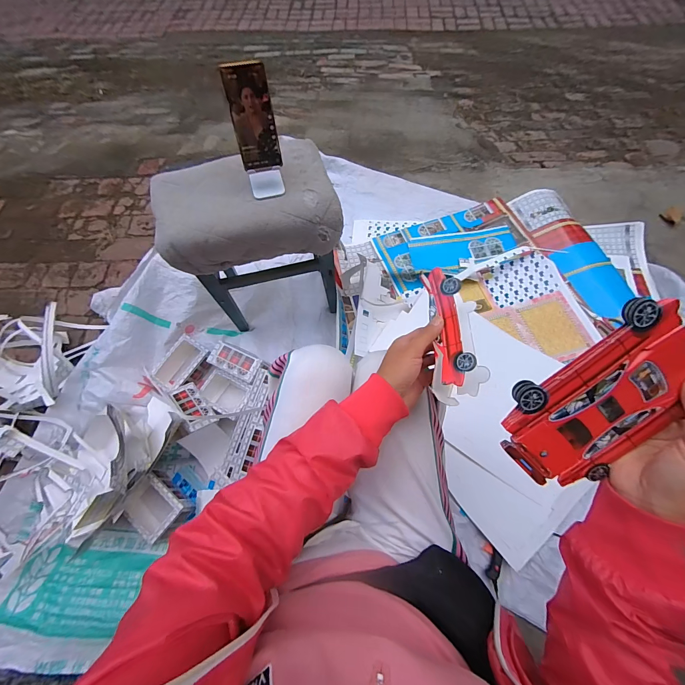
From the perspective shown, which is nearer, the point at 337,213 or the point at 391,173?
the point at 337,213

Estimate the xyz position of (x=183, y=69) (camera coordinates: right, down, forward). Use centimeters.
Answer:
(-88.7, -152.8, 177.8)

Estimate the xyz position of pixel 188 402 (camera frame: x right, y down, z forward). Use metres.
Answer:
(-0.406, 0.157, 0.837)

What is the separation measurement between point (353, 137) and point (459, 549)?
1514mm

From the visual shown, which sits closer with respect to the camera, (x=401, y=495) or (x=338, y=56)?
(x=401, y=495)

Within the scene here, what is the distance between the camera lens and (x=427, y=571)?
1.200ft

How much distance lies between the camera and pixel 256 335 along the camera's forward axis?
1.022 metres

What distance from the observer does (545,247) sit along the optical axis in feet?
3.366

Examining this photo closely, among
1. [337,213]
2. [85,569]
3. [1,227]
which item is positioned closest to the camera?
[337,213]

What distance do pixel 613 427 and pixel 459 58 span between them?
2.452m

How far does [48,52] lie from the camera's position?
5.894 ft

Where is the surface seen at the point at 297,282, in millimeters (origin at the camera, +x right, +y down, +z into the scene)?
(-154, -204, 1078)

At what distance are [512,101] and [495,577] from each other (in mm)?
1929

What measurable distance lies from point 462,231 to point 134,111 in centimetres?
165.0

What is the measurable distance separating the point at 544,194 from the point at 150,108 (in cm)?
180.2

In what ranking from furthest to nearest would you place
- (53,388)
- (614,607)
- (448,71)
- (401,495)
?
(448,71) → (53,388) → (401,495) → (614,607)

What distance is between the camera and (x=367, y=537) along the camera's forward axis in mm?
440

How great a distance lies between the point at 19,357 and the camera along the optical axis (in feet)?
3.246

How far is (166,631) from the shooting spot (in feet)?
0.707

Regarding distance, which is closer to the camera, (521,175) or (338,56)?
(521,175)

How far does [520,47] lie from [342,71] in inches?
42.72

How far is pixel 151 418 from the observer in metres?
0.872

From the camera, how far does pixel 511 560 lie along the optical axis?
0.695m
